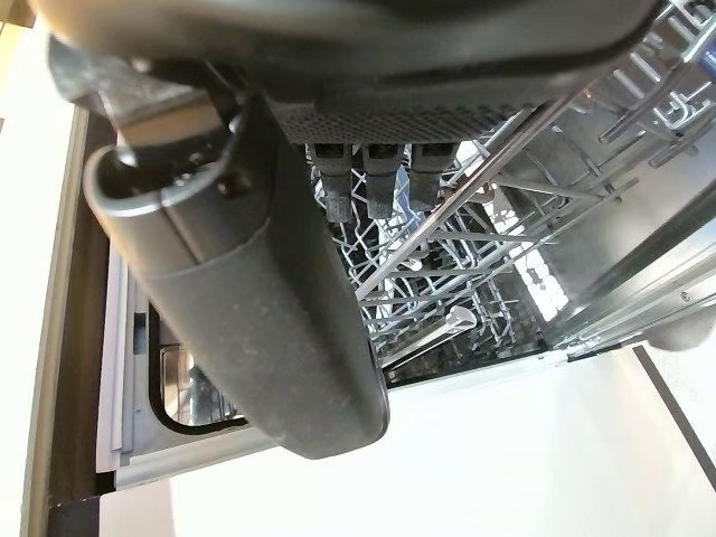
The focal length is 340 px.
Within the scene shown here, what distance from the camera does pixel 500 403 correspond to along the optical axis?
1.265ft

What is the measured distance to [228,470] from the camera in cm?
21.6

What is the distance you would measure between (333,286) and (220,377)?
0.081 feet

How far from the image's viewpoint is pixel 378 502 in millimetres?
255

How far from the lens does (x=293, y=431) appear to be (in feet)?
0.23

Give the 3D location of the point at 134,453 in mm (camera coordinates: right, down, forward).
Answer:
(-160, 126, 243)

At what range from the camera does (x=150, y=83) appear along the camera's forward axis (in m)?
0.04

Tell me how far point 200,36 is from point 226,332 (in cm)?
3.8

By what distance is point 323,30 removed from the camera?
0.04 metres

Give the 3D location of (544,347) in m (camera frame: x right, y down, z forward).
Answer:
(0.281, 0.103, 0.507)

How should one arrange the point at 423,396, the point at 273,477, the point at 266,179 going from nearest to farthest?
the point at 266,179 < the point at 273,477 < the point at 423,396

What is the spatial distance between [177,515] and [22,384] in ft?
0.36

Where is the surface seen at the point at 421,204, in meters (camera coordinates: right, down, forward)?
(0.029, -0.033, 0.151)

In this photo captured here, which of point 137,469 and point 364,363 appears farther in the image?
point 137,469

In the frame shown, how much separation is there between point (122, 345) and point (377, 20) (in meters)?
0.31

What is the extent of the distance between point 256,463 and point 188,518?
0.153 feet

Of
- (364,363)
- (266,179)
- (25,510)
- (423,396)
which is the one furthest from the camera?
(423,396)

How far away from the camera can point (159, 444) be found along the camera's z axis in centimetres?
25.3

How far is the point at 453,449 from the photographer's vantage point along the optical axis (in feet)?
1.05

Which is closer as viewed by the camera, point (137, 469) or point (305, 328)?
point (305, 328)

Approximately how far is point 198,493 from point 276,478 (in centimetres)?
4.9

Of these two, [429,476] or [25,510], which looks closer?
[25,510]

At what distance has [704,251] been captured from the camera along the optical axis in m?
0.24
